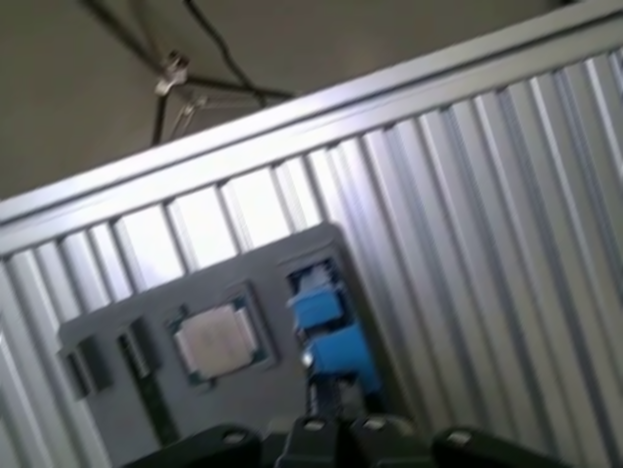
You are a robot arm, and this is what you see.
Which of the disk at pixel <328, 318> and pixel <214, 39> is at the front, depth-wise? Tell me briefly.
The disk at pixel <328, 318> sits closer.

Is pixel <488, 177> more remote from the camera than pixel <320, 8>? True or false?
false

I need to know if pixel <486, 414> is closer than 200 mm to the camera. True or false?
false

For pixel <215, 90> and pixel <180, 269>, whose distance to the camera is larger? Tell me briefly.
I think pixel <215, 90>.

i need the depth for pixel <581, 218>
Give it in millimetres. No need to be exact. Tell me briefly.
It's 343 mm away.

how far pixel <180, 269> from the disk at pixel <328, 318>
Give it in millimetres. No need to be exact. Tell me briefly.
roughly 171 mm

